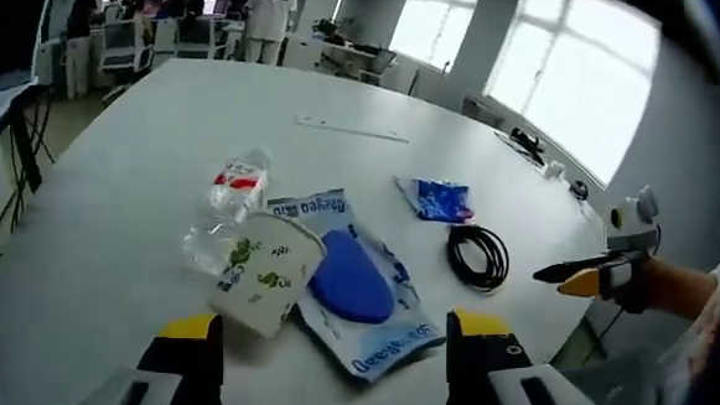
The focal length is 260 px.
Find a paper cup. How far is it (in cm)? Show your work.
Pixel: (275, 256)
Edges: (231, 254), (303, 291)
Size in pixels = sqrt((303 - 231)^2 + (291 - 254)^2) = 81 px
Actual size: about 5.8 cm
Depth = focal length * actual size / size in pixels = 260 * 5.8 / 81 = 18.6 cm
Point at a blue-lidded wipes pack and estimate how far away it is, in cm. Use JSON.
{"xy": [367, 349], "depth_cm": 18.6}
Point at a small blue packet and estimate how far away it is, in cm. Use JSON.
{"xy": [435, 201], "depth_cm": 41.3}
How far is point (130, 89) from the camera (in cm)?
47.5
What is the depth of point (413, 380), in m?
0.18
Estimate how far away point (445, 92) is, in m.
3.03
